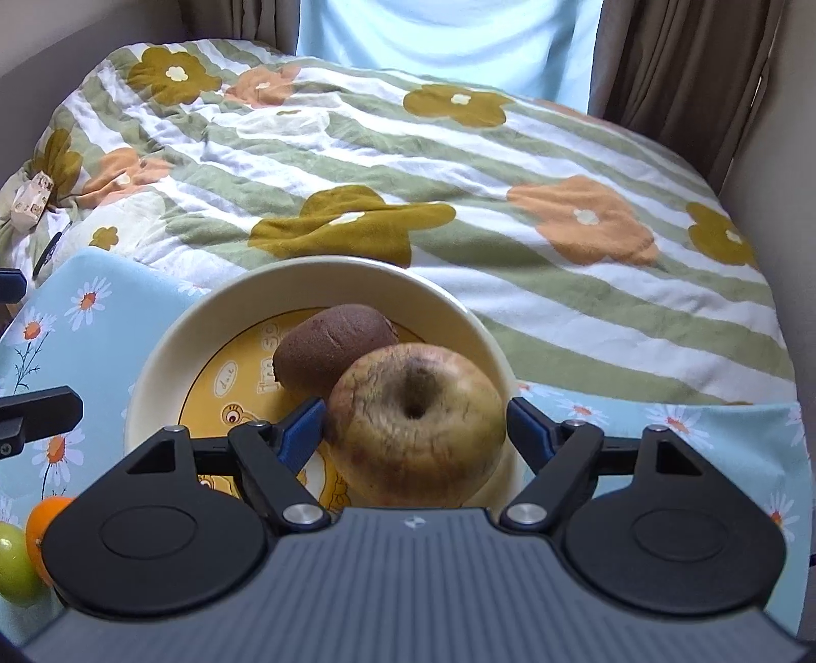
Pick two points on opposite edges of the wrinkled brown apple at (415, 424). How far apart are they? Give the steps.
True size ≈ 5.9 cm
Endpoints: (326, 422), (505, 427)
Size in the image = √((505 - 326)² + (427 - 422)²) = 179 px
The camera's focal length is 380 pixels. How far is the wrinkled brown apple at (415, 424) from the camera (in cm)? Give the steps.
Distance = focal length × true size / size in the image = 380 × 5.9 / 179 = 12.5 cm
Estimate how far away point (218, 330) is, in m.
0.208
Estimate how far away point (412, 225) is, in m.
0.538
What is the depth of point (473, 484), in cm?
11.4
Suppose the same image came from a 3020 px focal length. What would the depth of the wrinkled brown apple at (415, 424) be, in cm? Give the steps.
Distance = focal length × true size / size in the image = 3020 × 5.9 / 179 = 99.5 cm
